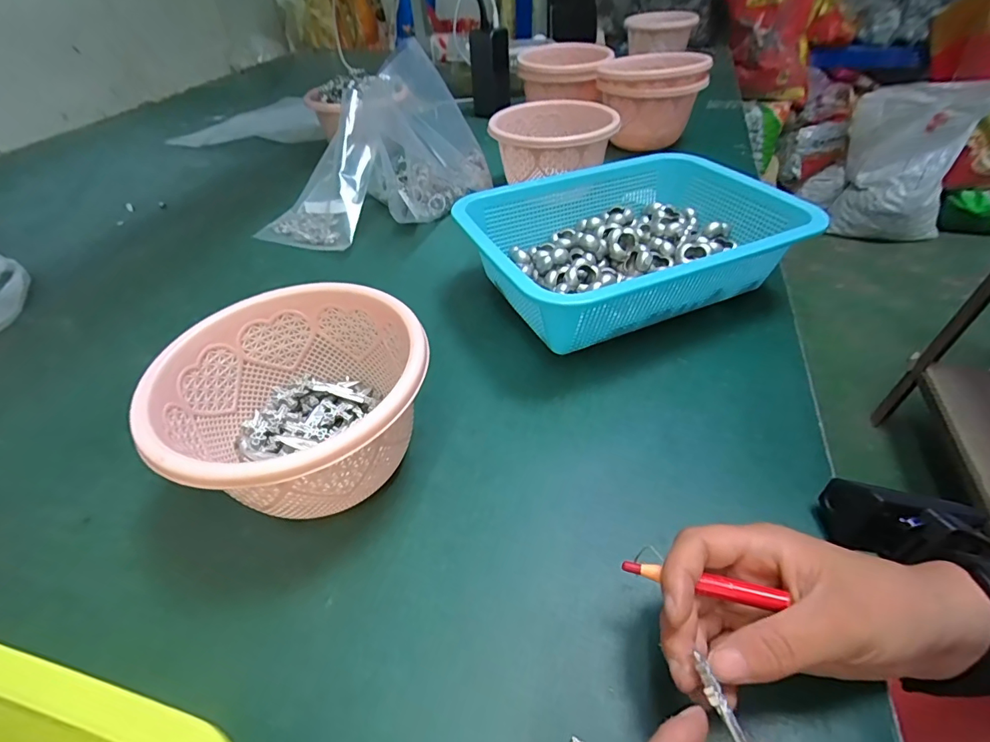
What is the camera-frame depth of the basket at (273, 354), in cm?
27.9
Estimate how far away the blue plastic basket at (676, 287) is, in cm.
41.2
